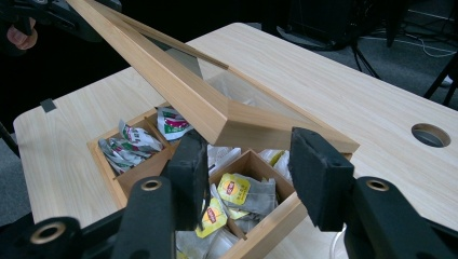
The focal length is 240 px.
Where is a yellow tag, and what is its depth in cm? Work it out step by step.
Pixel: (234, 185)
Edges: (220, 184), (246, 193)
Span in the image = sqrt((246 - 220)**2 + (193 - 184)**2) = 28 px
Physical span ~ 3.0 cm
Depth = focal length * physical span / span in the image = 240 * 3.0 / 28 = 25.7 cm
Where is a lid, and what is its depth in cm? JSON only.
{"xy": [241, 116], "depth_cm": 8.7}
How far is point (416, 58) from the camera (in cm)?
156.9
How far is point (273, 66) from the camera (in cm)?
51.9
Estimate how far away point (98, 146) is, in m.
0.29
